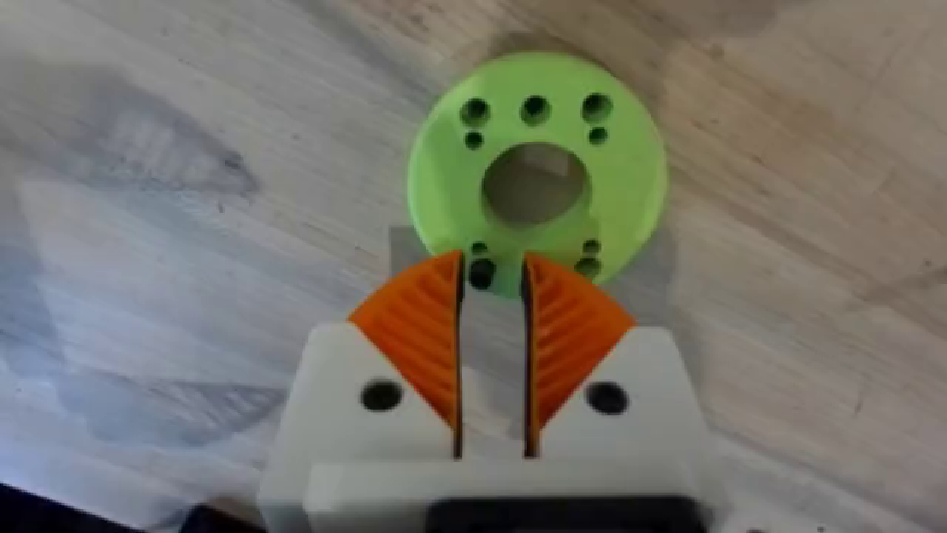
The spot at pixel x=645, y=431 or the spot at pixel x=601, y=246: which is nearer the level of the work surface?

the spot at pixel x=601, y=246

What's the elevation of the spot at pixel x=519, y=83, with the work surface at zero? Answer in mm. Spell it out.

twenty-three millimetres

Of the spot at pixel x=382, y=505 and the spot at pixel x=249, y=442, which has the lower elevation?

the spot at pixel x=249, y=442

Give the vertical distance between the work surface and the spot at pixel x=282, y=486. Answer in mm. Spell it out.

one hundred forty-five millimetres

